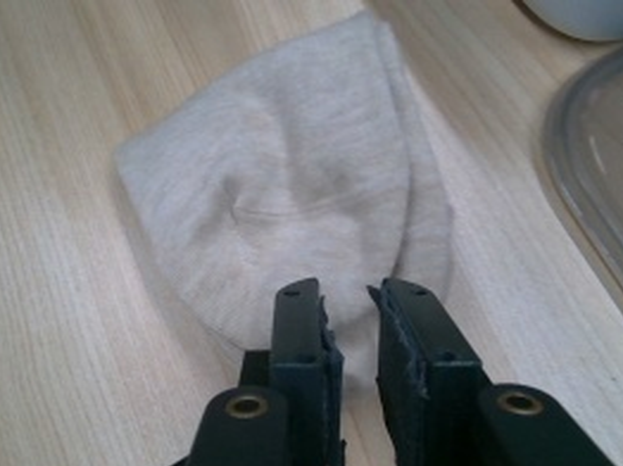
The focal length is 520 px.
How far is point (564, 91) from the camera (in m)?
0.169
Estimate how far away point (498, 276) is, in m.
0.155
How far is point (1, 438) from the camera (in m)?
0.146
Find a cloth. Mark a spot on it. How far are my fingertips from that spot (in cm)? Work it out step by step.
Where the fingertips would meet: at (346, 315), depth ≈ 11.2 cm
Cloth: at (279, 177), depth ≈ 13.7 cm
Ahead = object depth - fingertip depth = 13.7 - 11.2 = 2.5 cm
Right of the fingertips ≈ -1.6 cm
Down from the fingertips ≈ -3.5 cm
Total distance = √(ahead² + right² + down²) = √(2.5² + (-1.6)² + (-3.5)²) = 4.6 cm
